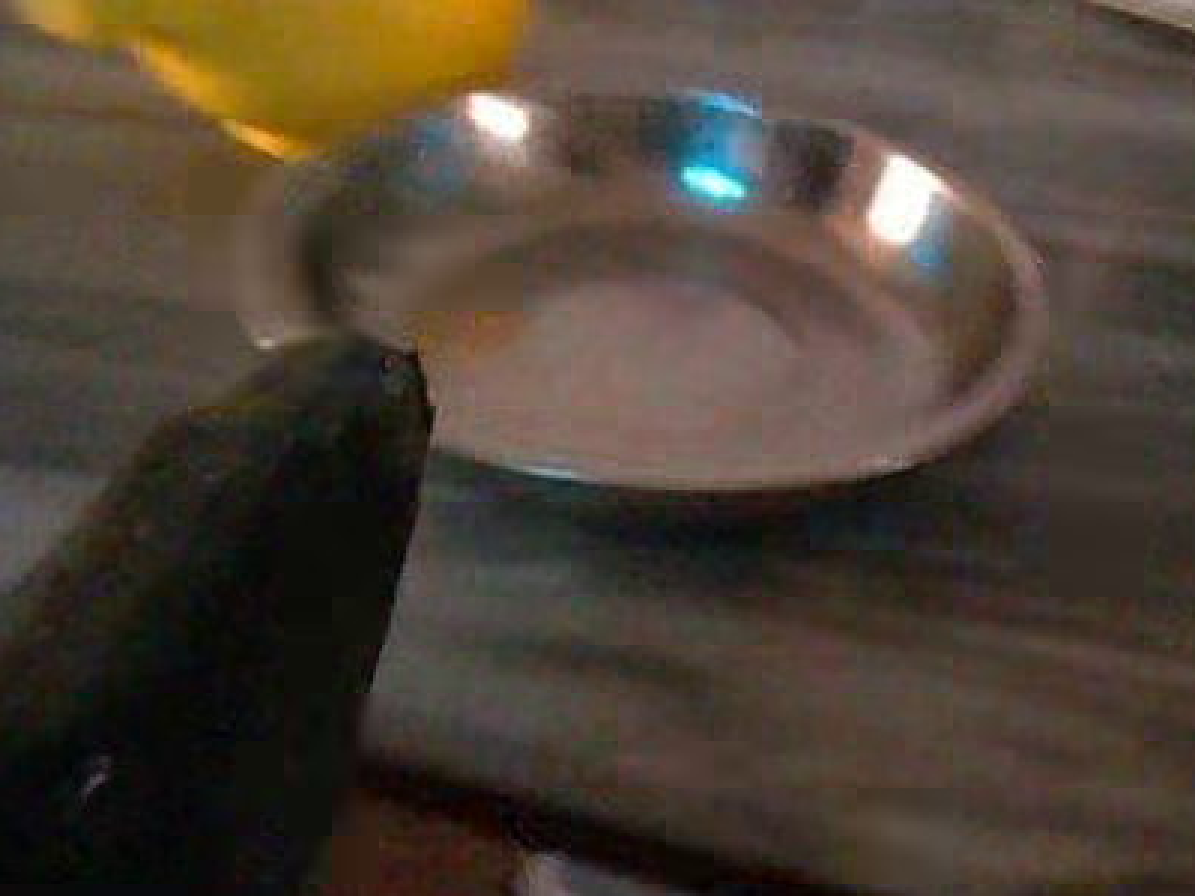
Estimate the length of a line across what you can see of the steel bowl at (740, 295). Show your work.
Real span: about 15.0 cm
Opposite edges: (240, 295), (1041, 295)
Span in the image = 1041 - 240 = 801 px
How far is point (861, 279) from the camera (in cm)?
28.0
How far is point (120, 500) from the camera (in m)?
0.068
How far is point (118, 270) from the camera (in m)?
0.268
